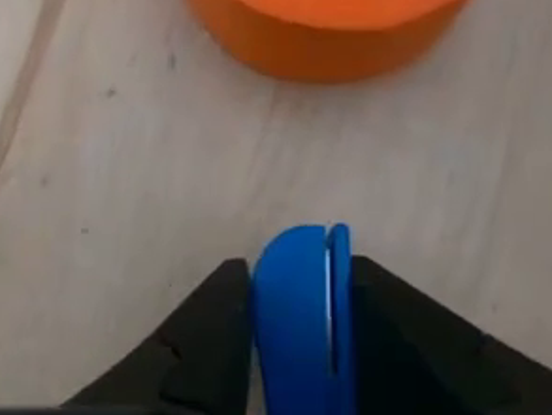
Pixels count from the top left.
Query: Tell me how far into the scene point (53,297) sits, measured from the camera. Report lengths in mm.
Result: 116
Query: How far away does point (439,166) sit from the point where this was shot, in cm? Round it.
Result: 12
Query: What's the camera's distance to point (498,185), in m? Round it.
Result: 0.12
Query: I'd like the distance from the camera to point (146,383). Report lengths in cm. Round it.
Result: 6
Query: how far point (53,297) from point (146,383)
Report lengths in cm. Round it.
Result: 6
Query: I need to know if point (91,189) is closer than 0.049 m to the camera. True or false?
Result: false
